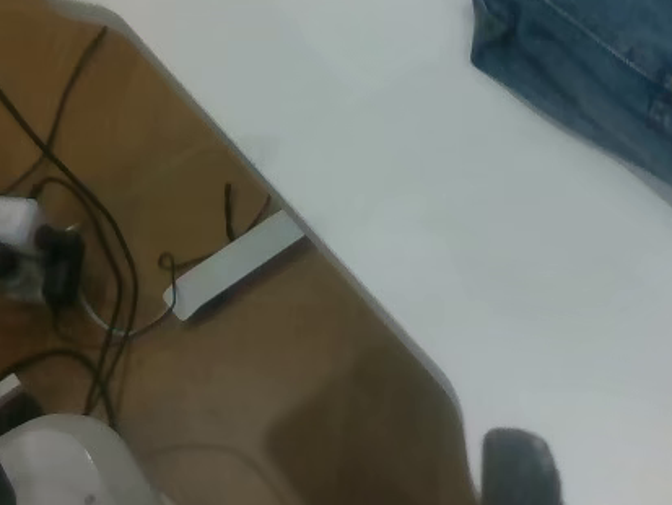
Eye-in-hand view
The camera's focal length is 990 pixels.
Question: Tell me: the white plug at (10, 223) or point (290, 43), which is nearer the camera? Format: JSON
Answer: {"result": "point (290, 43)"}

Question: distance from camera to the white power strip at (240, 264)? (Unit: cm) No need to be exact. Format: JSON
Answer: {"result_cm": 142}

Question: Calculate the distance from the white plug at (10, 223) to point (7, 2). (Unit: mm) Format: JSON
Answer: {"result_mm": 581}

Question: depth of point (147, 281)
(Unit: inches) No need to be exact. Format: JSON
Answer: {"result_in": 57}

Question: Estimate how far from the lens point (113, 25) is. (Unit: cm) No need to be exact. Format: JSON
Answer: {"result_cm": 59}

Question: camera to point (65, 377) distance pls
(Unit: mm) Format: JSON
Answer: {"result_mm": 1389}

